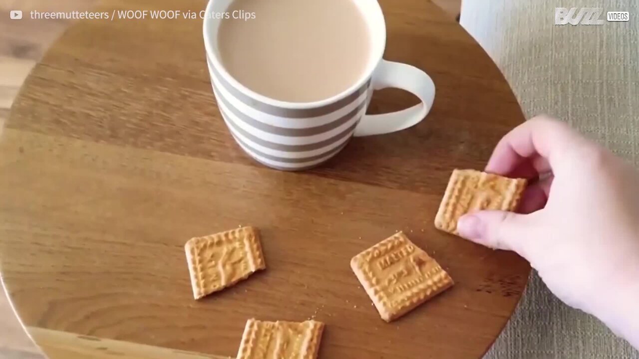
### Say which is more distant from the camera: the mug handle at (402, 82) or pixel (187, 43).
pixel (187, 43)

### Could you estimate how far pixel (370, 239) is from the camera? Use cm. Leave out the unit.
59.1

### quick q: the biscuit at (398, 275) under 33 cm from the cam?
Nope.

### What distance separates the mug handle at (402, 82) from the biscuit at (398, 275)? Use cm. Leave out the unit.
11.3

